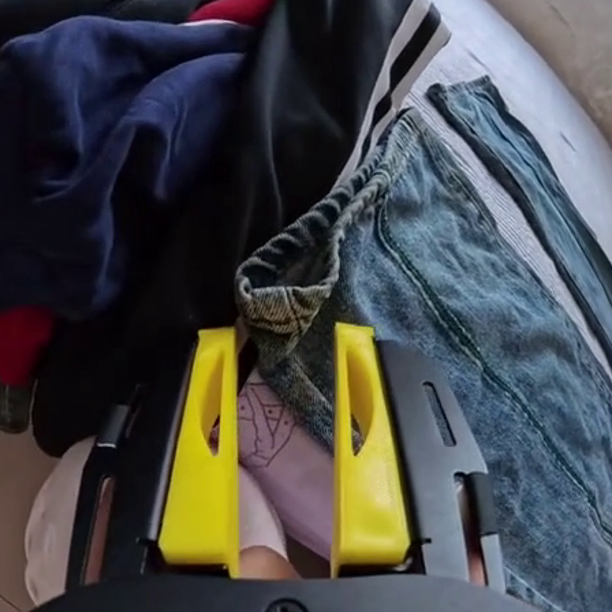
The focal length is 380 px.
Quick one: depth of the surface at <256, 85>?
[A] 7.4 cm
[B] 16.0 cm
B
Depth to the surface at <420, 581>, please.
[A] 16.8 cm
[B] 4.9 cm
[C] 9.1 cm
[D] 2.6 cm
B
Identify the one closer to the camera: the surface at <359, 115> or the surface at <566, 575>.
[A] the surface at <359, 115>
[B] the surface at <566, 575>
A
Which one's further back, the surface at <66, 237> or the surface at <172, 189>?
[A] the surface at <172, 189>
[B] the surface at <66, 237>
A
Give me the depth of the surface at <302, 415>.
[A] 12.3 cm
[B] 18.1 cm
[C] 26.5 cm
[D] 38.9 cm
B
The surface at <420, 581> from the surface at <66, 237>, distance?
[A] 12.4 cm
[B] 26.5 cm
A
